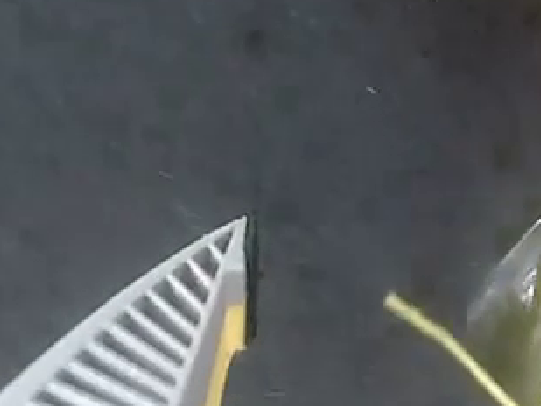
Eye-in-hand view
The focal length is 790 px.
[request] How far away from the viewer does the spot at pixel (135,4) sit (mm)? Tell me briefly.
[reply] Depth: 202 mm.
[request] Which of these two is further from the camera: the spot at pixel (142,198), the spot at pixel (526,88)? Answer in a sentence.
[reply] The spot at pixel (142,198) is further.
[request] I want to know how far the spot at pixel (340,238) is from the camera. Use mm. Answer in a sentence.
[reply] It's roughly 189 mm from the lens.
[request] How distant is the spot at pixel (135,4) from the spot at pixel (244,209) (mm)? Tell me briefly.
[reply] Best guess: 59 mm.
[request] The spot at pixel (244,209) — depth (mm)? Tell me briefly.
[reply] Around 196 mm.
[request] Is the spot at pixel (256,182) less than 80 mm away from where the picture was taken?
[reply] No.
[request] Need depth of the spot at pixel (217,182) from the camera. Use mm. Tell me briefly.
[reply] Approximately 198 mm.
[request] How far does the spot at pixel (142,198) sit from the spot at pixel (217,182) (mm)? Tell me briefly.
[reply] About 21 mm apart.
